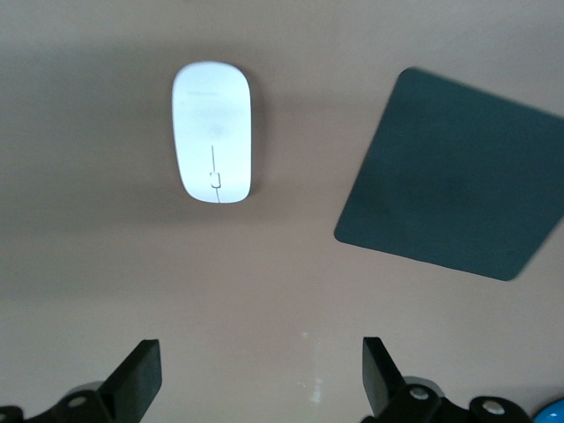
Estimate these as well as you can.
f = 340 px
In terms of depth, which comes first from the camera: the mouse at pixel (212, 132) or the point at (447, 371)?
The mouse at pixel (212, 132)

Please report the distance between the lens and the point at (194, 249).
33.3 cm

Does the point at (364, 125) or the point at (290, 263) sit farther from the camera?
The point at (290, 263)

